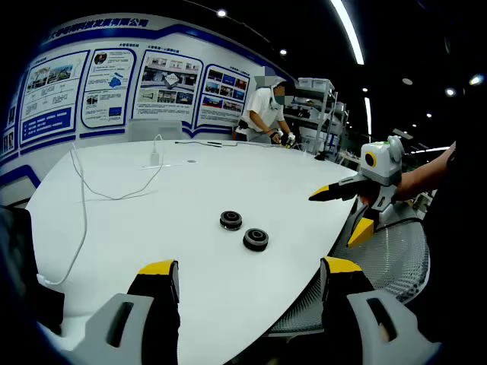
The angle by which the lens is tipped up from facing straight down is 69 degrees.
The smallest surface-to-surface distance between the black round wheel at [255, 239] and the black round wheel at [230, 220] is 2.7 centimeters.
